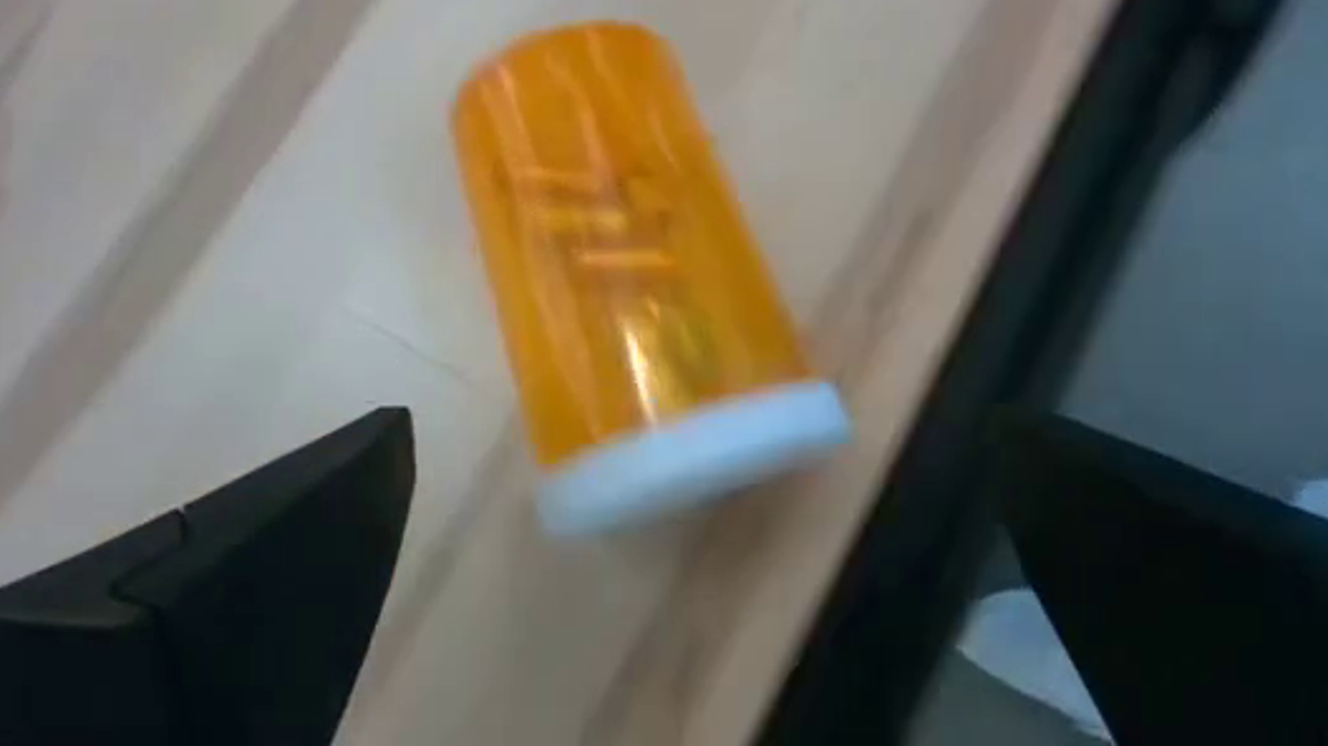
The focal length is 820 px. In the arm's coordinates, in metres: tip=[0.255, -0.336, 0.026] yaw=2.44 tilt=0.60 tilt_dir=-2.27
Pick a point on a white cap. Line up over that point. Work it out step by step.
White cap: pixel (694, 457)
Going straight down, the gripper lands at: (701, 442)
Gap right in the picture ≈ -0.002 m
Gap up in the picture ≈ -0.003 m
Picture right, in the arm's axes = (cos(yaw), sin(yaw)) = (cos(2.44), sin(2.44)) = (-0.764, 0.645)
Picture up, in the arm's axes = (-sin(yaw), cos(yaw)) = (-0.645, -0.764)
Move = gap right × picture right + gap up × picture up = -0.002 × (-0.764, 0.645) + (-0.003) × (-0.645, -0.764) = (0.003, 0.001) m
Goal = tip + move = (0.255, -0.336) + (0.003, 0.001) = (0.258, -0.335) m
Length of the move = √(0.003² + 0.001²) = 0.003 m
Lined up to begin with (within 0.02 m)? 0.003 < 0.02, so yes
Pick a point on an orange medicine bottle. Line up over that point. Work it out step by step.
Orange medicine bottle: pixel (631, 268)
Going straight down, the gripper lands at: (701, 442)
Gap right in the picture ≈ -0.009 m
Gap up in the picture ≈ 0.022 m
Picture right, in the arm's axes = (cos(yaw), sin(yaw)) = (cos(2.44), sin(2.44)) = (-0.764, 0.645)
Picture up, in the arm's axes = (-sin(yaw), cos(yaw)) = (-0.645, -0.764)
Move = gap right × picture right + gap up × picture up = -0.009 × (-0.764, 0.645) + 0.022 × (-0.645, -0.764) = (-0.007, -0.023) m
Goal = tip + move = (0.255, -0.336) + (-0.007, -0.023) = (0.248, -0.359) m
Length of the move = √((-0.007)² + (-0.023)²) = 0.024 m
Lined up to begin with (within 0.02 m)? 0.024 ≥ 0.02, so no
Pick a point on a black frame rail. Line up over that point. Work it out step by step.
Black frame rail: pixel (996, 346)
Going straight down, the gripper lands at: (701, 442)
Gap right in the picture ≈ 0.056 m
Gap up in the picture ≈ 0.019 m
Picture right, in the arm's axes = (cos(yaw), sin(yaw)) = (cos(2.44), sin(2.44)) = (-0.764, 0.645)
Picture up, in the arm's axes = (-sin(yaw), cos(yaw)) = (-0.645, -0.764)
Move = gap right × picture right + gap up × picture up = 0.056 × (-0.764, 0.645) + 0.019 × (-0.645, -0.764) = (-0.055, 0.022) m
Goal = tip + move = (0.255, -0.336) + (-0.055, 0.022) = (0.200, -0.314) m
Length of the move = √((-0.055)² + 0.022²) = 0.059 m
Lined up to begin with (within 0.02 m)? 0.059 ≥ 0.02, so no
